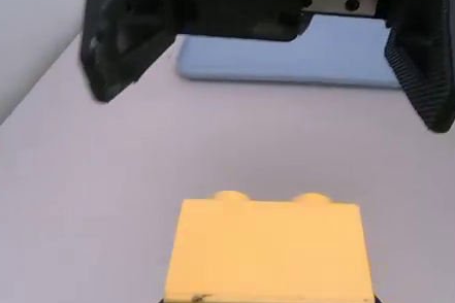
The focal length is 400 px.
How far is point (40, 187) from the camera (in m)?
0.41
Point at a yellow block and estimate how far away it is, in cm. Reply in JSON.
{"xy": [270, 299], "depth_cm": 5.9}
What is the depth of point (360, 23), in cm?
64.6
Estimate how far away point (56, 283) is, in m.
0.33
